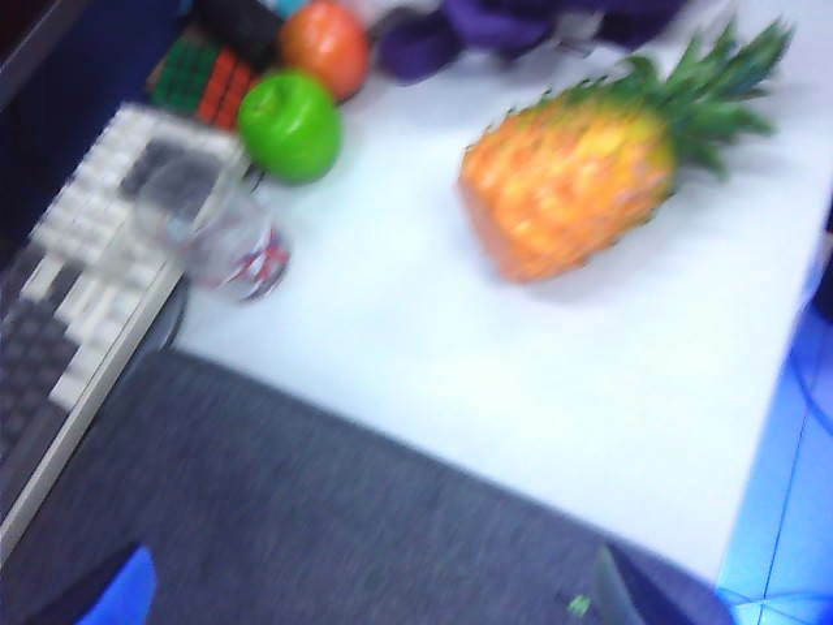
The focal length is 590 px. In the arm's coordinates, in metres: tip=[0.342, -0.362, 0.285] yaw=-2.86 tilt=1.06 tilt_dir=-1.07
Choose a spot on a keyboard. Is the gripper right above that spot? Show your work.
Keyboard: at (65, 327)
Where the gripper would land: (591, 623)
Gap right in the picture ≈ -0.351 m
Gap up in the picture ≈ 0.191 m
Picture right, in the arm's axes = (cos(yaw), sin(yaw)) = (cos(-2.86), sin(-2.86)) = (-0.961, -0.278)
Picture up, in the arm's axes = (-sin(yaw), cos(yaw)) = (0.278, -0.961)
Move = gap right · picture right + gap up · picture up = -0.351 · (-0.961, -0.278) + 0.191 · (0.278, -0.961) = (0.390, -0.086) m
New position = tip + move = (0.342, -0.362) + (0.390, -0.086) = (0.732, -0.448) m
Length of the move = √(0.390² + (-0.086)²) = 0.399 m
Lined up (within 0.02 m)? 0.399 ≥ 0.02, so no
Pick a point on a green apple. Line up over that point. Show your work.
Green apple: at (289, 124)
Where the gripper would land: (591, 623)
Gap right in the picture ≈ -0.172 m
Gap up in the picture ≈ 0.330 m
Picture right, in the arm's axes = (cos(yaw), sin(yaw)) = (cos(-2.86), sin(-2.86)) = (-0.961, -0.278)
Picture up, in the arm's axes = (-sin(yaw), cos(yaw)) = (0.278, -0.961)
Move = gap right · picture right + gap up · picture up = -0.172 · (-0.961, -0.278) + 0.330 · (0.278, -0.961) = (0.257, -0.269) m
New position = tip + move = (0.342, -0.362) + (0.257, -0.269) = (0.599, -0.631) m
Length of the move = √(0.257² + (-0.269)²) = 0.372 m
Lined up before the move (within 0.02 m)? 0.372 ≥ 0.02, so no
